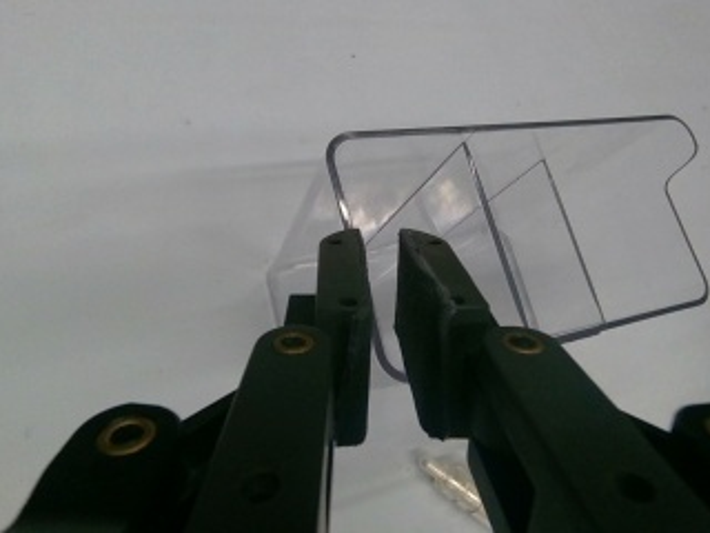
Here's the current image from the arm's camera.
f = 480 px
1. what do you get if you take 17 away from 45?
45 minus 17 is 28.
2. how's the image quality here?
a bit soft and dim
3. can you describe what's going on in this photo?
a dark two-fingered gripper reaches in from the bottom over a plain whitish surface. just past its fingertips is a clear plastic container with dividers inside, and a small shiny, pale item lies partly hidden near the bottom.
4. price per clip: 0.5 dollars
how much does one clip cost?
one clip costs 0.5 dollars.
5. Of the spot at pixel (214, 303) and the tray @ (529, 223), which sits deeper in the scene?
the tray @ (529, 223)
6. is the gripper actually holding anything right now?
it doesn't look like it, there's an empty gap between the jaws.
